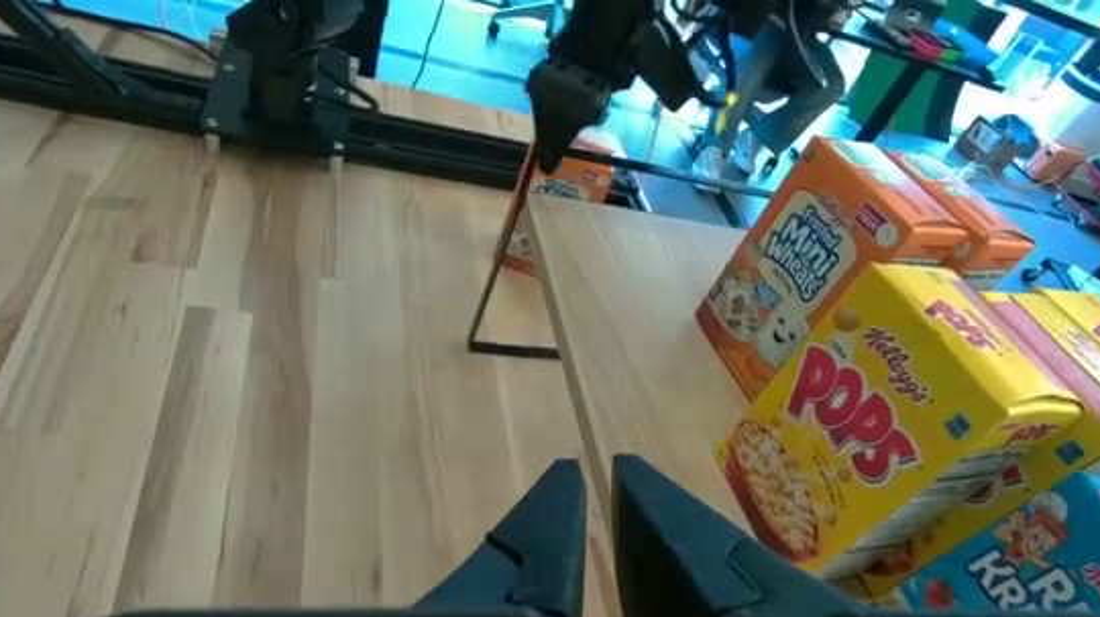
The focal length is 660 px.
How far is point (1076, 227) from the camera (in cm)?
420.9
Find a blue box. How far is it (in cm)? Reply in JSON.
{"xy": [1080, 552], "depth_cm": 17.9}
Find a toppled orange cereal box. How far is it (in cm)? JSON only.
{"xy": [848, 216], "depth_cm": 29.3}
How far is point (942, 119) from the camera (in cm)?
408.0
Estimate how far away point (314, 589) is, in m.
0.361
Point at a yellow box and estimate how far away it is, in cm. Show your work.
Pixel: (907, 404)
Opposite edges: (802, 347), (951, 505)
Size in the image = √((951 - 802)² + (505 - 347)²) = 217 px
Actual size ≈ 7.7 cm
Distance = focal length · actual size / size in the image = 660 · 7.7 / 217 = 23.4 cm
